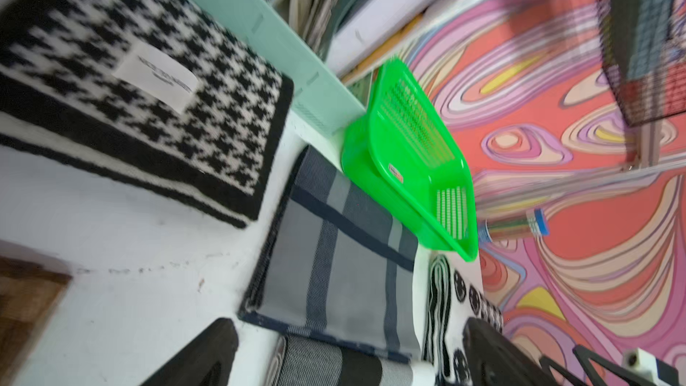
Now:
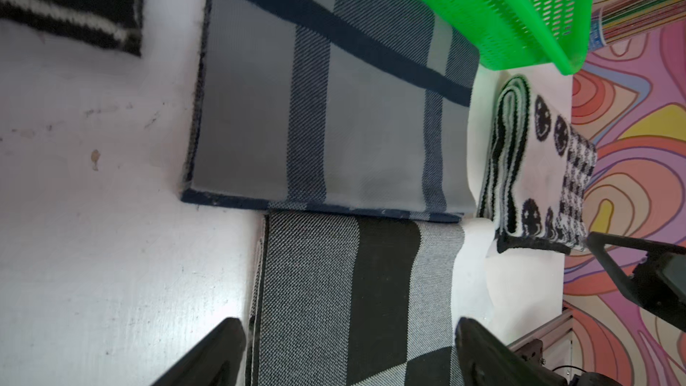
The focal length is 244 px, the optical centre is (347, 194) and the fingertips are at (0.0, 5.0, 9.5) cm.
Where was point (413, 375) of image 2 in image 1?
out of view
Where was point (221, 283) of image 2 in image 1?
out of view
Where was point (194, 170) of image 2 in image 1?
[258, 298]
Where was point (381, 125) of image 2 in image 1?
[360, 280]
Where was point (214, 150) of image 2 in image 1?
[271, 287]
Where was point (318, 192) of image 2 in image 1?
[322, 323]
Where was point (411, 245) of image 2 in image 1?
[375, 378]
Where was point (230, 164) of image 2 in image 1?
[277, 297]
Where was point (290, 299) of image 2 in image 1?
out of view
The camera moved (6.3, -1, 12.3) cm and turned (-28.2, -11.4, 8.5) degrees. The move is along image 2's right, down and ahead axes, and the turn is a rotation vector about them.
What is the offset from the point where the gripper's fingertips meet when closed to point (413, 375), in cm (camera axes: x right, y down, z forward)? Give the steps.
Match in image 1: out of view, so can't triangulate
Depth ≈ 26.6 cm
Right of the camera ≈ 7.2 cm
Down from the camera ≈ 18.5 cm
From the fingertips = (right, down, depth) - fingertips = (7.2, 18.5, 26.6) - (0.0, 5.0, 9.5) = (7.2, 13.5, 17.1) cm
If I closed now, would that point be between the fingertips? no
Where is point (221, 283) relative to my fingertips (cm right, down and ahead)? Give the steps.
Match in image 1: out of view, so can't triangulate
Depth ≈ 17.8 cm
Right of the camera ≈ -9.2 cm
Down from the camera ≈ 6.1 cm
From the fingertips = (right, down, depth) - fingertips = (-9.2, 6.1, 17.8) - (0.0, 5.0, 9.5) = (-9.2, 1.1, 8.3) cm
If I closed now, would that point be between the fingertips? no
